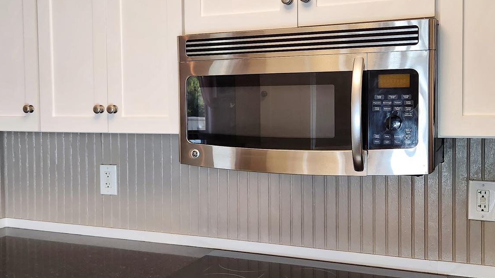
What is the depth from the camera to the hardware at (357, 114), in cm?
154.8
